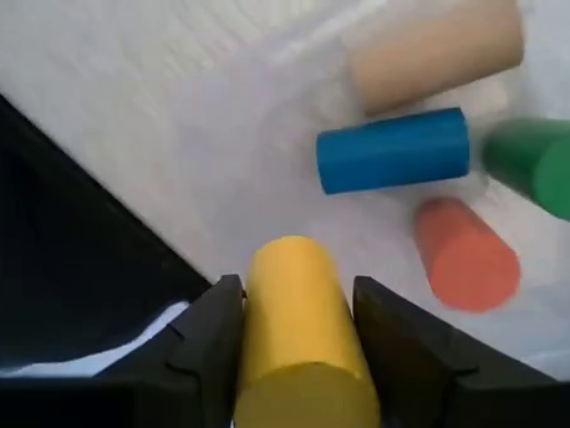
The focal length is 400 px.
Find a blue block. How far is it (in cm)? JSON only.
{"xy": [408, 149], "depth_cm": 16.3}
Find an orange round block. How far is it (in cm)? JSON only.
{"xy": [469, 260], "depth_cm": 14.6}
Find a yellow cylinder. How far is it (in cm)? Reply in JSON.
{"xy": [306, 402], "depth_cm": 8.0}
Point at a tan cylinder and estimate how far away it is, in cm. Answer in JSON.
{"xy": [451, 50], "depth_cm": 15.2}
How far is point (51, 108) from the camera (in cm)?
25.2
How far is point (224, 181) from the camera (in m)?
0.232
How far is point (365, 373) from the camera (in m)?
0.080
